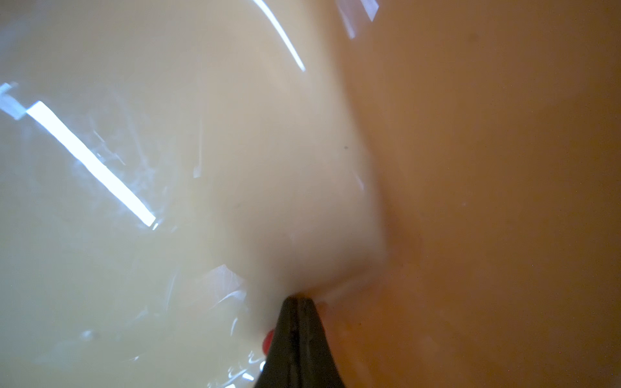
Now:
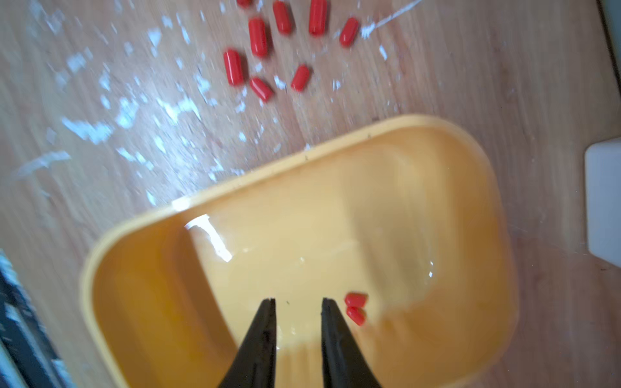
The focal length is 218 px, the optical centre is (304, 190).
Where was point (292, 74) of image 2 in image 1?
out of view
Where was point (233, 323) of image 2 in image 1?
out of view
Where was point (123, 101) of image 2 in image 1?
out of view
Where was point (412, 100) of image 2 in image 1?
out of view
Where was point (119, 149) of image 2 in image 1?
out of view
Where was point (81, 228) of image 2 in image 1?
out of view
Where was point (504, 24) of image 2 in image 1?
out of view
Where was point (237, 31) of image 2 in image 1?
out of view
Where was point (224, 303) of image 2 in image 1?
out of view
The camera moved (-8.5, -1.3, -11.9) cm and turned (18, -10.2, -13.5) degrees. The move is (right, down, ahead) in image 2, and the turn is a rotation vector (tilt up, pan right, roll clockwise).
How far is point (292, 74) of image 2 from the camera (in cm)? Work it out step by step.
Same point in image 1: out of view, so can't triangulate
Depth ≈ 17.4 cm
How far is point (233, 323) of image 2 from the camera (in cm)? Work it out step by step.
Same point in image 1: out of view, so can't triangulate
Depth ≈ 20.0 cm
